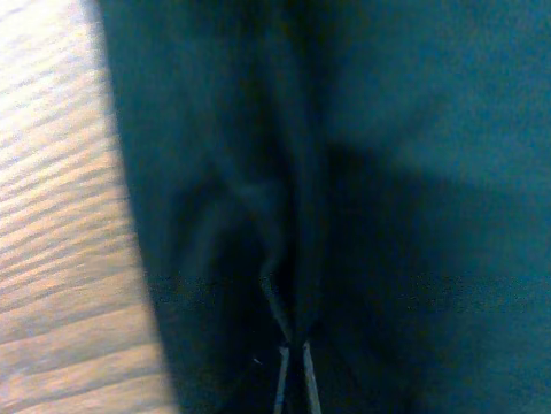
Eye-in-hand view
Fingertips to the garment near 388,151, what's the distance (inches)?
The gap between the jaw tips and the garment near 388,151 is about 2.3 inches.

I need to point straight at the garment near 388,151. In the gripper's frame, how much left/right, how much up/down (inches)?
To line the gripper up with the garment near 388,151 in its own frame, it should move 1.1 inches to the right and 1.6 inches up.

